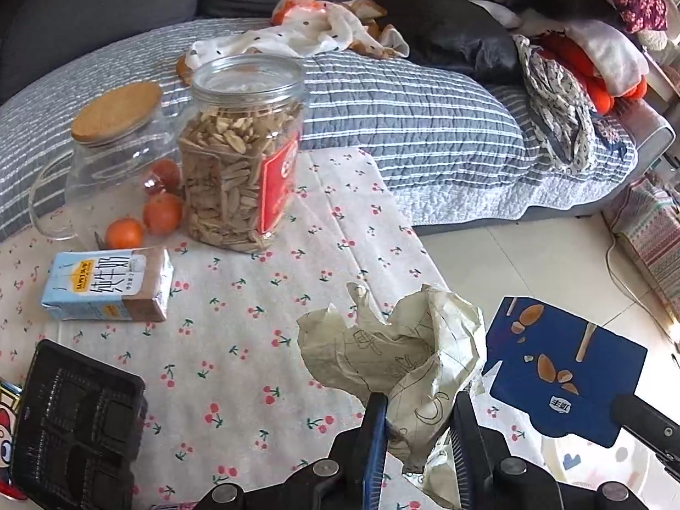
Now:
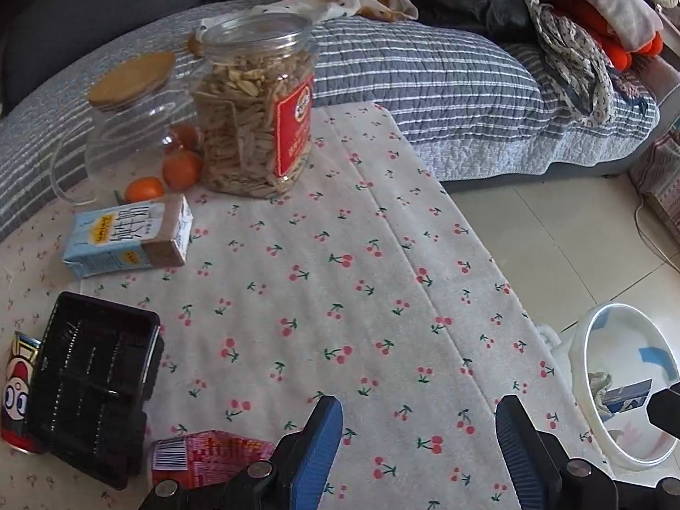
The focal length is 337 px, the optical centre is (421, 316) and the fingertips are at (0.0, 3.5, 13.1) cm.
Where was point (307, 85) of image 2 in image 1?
[296, 139]
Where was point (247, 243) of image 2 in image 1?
[229, 302]
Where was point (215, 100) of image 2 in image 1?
[200, 151]
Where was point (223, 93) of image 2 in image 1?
[209, 145]
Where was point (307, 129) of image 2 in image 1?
[292, 181]
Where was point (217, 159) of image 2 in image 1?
[199, 207]
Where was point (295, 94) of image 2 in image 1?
[283, 151]
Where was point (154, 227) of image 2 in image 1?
[135, 282]
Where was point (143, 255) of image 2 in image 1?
[124, 310]
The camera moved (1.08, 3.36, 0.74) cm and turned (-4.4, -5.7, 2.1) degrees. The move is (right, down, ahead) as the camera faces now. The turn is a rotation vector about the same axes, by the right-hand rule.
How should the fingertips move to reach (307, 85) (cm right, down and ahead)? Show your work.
Same point in image 1: (296, 139)
Lens distortion: too large to triangulate
Estimated depth ≈ 20.7 cm
Right of the camera ≈ -8.9 cm
Down from the camera ≈ -18.1 cm
Offset = (right, down, depth) − fingertips = (-8.9, -18.1, 20.7) − (0.0, 3.5, 13.1) = (-8.9, -21.6, 7.6) cm
Is that point where the fingertips would close? no
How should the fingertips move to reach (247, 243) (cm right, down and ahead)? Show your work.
Same point in image 1: (229, 302)
Lens distortion: too large to triangulate
Estimated depth ≈ 23.5 cm
Right of the camera ≈ -13.6 cm
Down from the camera ≈ -5.8 cm
Offset = (right, down, depth) − fingertips = (-13.6, -5.8, 23.5) − (0.0, 3.5, 13.1) = (-13.6, -9.3, 10.4) cm
Is that point where the fingertips would close? no
